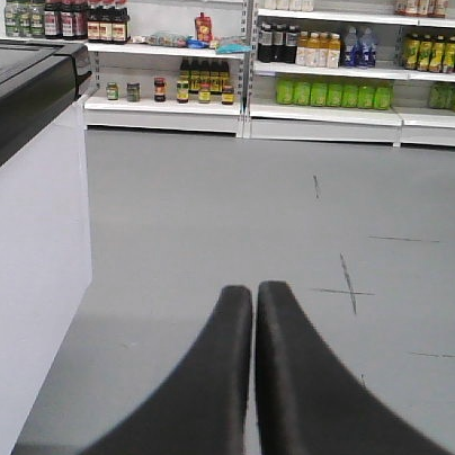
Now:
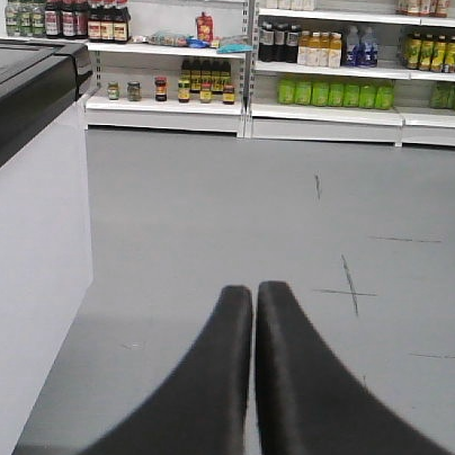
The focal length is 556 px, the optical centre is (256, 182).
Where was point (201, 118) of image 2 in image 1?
[200, 119]
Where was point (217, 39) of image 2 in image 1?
[216, 40]
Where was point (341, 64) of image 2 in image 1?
[340, 65]
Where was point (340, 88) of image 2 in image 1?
[339, 88]
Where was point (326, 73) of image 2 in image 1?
[324, 74]
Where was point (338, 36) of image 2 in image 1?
[336, 37]
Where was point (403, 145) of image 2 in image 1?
[401, 145]
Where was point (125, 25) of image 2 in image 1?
[124, 25]
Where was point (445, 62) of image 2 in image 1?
[443, 62]
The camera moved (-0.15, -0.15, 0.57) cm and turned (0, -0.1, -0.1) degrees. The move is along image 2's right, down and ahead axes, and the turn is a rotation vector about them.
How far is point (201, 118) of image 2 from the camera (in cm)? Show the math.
Same point in image 1: (200, 119)
Lens distortion: small
Without the rotation = (200, 119) rotated by (0, 0.1, 0.1) degrees = (201, 119)
Disparity in y = 119 − 118 = 1 px, too small to triangulate
Estimated depth ≈ 315.0 cm
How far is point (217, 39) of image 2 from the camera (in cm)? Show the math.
Same point in image 1: (216, 40)
Lens distortion: small
Without the rotation = (216, 40) rotated by (0, 0.1, 0.1) degrees = (217, 40)
Disparity in y = 40 − 39 = 1 px, too small to triangulate
Estimated depth ≈ 327.6 cm
